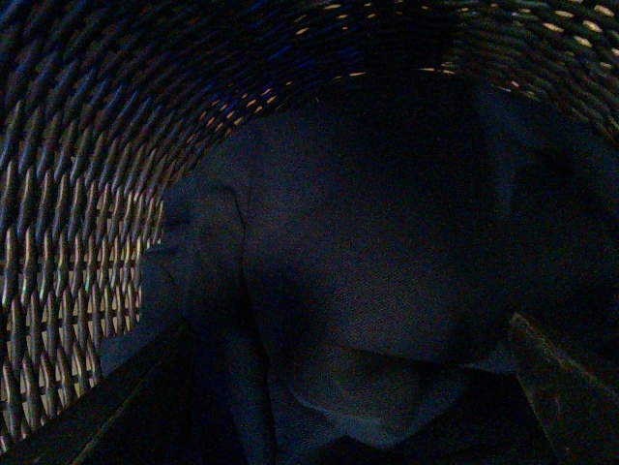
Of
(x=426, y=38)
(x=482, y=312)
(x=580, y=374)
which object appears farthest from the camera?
(x=426, y=38)

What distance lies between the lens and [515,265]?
13.3 cm

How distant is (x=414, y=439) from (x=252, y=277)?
0.087 meters

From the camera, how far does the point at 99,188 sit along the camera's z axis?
0.211 meters

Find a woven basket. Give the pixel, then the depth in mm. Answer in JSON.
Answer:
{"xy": [69, 242], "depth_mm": 200}

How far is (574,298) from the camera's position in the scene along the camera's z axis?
0.135 metres

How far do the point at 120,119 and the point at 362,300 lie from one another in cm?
16.2

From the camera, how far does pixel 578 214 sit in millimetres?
142

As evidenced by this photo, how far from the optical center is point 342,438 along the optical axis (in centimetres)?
15.0

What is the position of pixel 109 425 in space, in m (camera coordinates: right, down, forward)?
(-0.036, 0.034, 0.068)

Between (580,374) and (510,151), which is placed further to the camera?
(510,151)

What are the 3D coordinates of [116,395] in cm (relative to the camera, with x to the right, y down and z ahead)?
(-3.5, 2.9, 7.0)

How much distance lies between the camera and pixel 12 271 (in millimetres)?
175

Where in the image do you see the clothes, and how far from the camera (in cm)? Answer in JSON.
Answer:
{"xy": [368, 261], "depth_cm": 12.8}

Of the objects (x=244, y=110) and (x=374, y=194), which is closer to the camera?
(x=374, y=194)

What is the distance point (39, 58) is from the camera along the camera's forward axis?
0.152m

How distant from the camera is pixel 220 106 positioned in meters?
0.233

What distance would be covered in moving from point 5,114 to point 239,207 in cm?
10.0

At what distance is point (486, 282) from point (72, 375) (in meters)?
0.205
